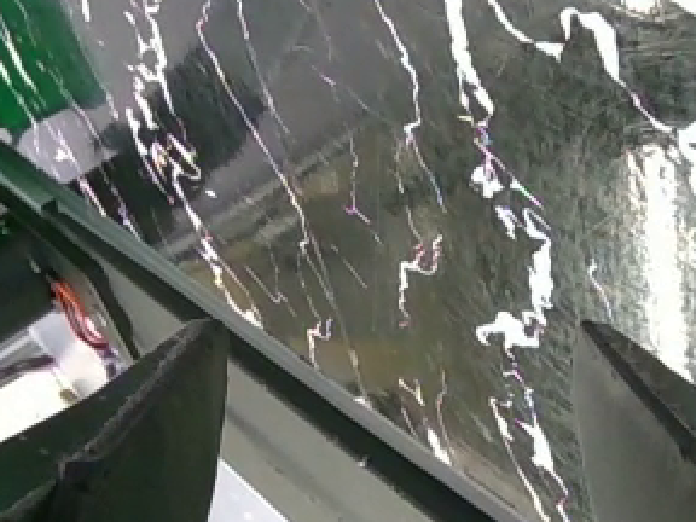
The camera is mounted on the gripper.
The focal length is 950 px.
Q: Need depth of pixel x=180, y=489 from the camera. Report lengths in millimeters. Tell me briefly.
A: Roughly 121 mm.
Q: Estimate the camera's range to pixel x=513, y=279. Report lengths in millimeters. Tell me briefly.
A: 195 mm or so.
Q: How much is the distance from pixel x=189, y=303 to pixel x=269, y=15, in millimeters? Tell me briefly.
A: Somewhere around 238 mm.
